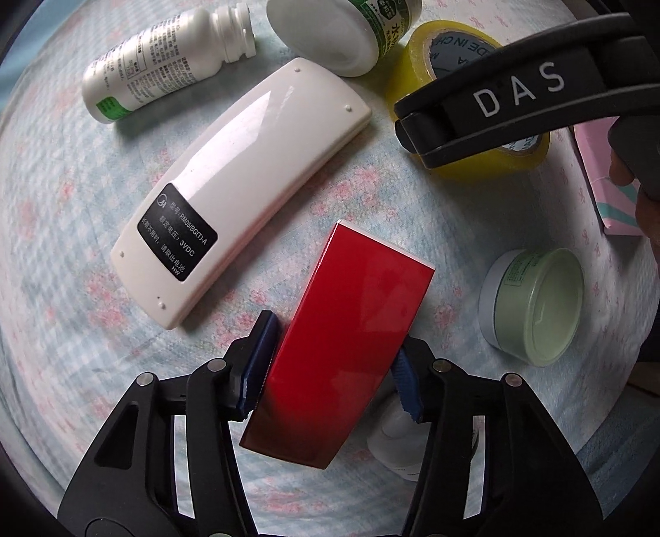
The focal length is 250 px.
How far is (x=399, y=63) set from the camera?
88 millimetres

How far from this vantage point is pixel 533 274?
89 mm

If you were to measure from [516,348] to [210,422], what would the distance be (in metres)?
0.129

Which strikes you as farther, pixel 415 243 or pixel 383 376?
pixel 415 243

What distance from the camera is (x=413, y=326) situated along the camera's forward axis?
0.111 m

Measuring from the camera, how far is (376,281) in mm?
85

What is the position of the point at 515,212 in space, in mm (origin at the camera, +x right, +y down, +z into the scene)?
(105, -24, 115)

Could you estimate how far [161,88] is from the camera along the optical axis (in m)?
0.092

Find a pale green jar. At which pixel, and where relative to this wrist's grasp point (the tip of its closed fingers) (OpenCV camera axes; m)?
(536, 305), offset (0.094, -0.012, -0.045)

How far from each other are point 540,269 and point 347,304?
9.1 centimetres

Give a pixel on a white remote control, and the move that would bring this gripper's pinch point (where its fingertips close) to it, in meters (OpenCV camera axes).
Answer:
(239, 186), offset (-0.034, -0.061, -0.041)

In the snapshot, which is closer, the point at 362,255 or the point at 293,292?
the point at 362,255

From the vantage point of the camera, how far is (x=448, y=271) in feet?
0.366

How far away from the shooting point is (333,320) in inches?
3.30

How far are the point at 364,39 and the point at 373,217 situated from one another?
0.080m

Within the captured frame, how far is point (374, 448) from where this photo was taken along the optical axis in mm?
107

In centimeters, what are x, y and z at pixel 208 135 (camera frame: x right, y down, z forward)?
(-5.0, -4.9, 8.7)

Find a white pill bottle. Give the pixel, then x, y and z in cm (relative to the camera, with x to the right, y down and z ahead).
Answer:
(156, 79), at (-8.9, -9.0, 8.3)

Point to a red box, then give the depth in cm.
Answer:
(351, 330), 8.4 cm

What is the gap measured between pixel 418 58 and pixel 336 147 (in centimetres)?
5.3

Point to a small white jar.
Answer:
(395, 446)
